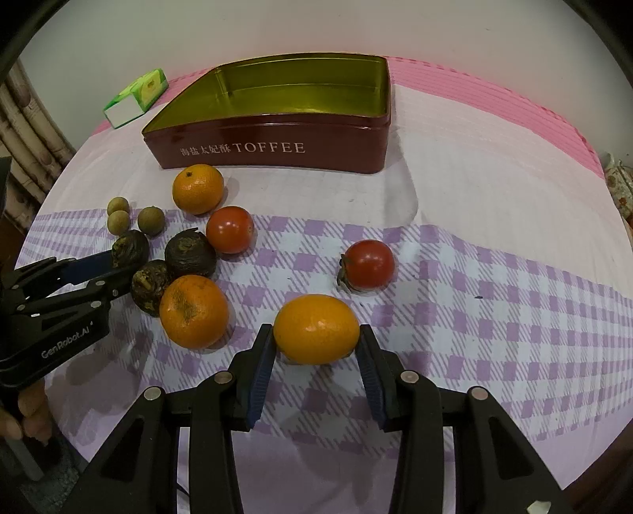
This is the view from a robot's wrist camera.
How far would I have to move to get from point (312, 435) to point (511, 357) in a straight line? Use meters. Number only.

0.131

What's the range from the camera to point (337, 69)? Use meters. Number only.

0.229

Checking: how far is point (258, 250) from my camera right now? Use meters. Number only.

0.157

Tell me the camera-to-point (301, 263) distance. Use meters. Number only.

0.150

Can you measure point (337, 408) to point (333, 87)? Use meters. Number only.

0.337

